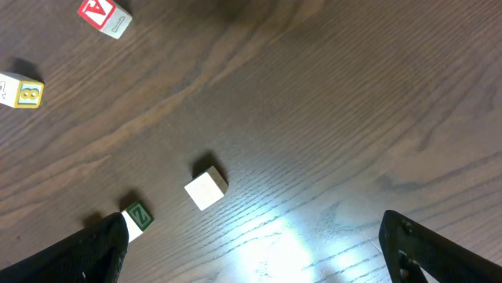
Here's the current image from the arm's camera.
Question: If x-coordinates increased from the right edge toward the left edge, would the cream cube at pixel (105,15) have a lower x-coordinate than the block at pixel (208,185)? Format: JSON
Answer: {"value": "no"}

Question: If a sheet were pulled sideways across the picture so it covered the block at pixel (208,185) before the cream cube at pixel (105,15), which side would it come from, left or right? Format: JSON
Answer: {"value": "right"}

